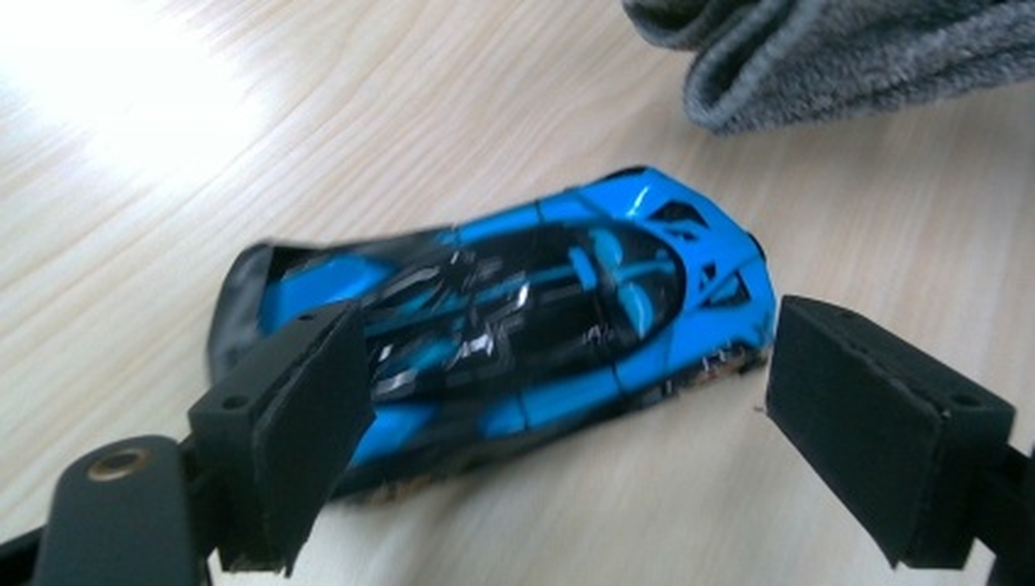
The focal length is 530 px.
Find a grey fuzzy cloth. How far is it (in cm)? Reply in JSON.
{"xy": [804, 59], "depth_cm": 15.4}
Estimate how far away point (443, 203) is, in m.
0.185
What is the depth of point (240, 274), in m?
0.129
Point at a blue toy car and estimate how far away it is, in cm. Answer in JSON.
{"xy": [557, 308], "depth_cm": 13.4}
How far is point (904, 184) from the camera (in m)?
0.199
